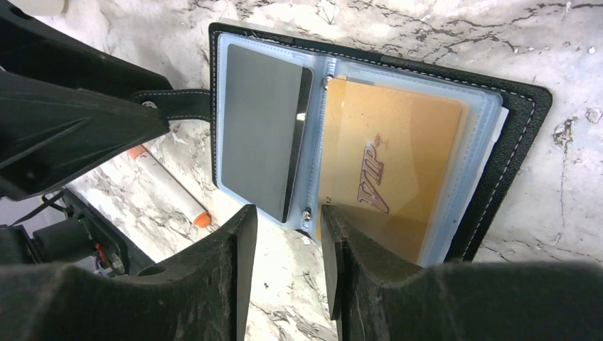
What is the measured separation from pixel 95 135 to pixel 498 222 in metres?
0.192

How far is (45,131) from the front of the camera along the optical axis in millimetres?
149

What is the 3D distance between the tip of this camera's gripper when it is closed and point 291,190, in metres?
0.015

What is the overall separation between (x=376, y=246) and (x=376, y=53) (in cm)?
7.8

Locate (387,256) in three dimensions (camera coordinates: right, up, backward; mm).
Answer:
(23, -23, -82)

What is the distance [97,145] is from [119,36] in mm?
128

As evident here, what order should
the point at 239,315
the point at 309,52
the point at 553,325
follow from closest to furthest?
the point at 553,325 < the point at 239,315 < the point at 309,52

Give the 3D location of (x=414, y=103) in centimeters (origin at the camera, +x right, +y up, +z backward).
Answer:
(3.9, 2.5, -11.0)

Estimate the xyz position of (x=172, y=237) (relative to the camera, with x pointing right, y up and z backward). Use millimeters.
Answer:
(-130, -64, -303)

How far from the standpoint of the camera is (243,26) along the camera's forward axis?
0.534 ft

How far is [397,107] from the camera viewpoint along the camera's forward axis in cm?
11.4

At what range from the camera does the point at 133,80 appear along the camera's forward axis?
185 mm

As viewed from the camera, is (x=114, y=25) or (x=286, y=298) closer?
(x=286, y=298)

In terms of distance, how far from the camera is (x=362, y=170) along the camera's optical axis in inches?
5.18

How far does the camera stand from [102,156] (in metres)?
0.166

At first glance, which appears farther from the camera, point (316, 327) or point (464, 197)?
point (316, 327)

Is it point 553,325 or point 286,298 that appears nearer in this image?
point 553,325

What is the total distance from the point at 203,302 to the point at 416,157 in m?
0.087

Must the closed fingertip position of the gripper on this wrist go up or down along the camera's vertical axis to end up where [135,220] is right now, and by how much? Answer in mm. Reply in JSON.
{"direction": "down", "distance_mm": 37}

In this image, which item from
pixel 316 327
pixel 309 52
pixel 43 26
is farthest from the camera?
pixel 316 327

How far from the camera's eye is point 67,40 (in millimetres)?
168

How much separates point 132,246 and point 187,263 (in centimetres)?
37.0

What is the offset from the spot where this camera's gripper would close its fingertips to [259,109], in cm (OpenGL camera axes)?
(-1.6, 5.0, -0.7)

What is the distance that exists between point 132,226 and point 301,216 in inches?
11.12

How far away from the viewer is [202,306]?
65 mm

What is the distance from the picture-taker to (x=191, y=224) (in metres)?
0.269

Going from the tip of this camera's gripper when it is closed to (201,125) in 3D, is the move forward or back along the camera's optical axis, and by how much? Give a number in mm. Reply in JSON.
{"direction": "forward", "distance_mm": 64}
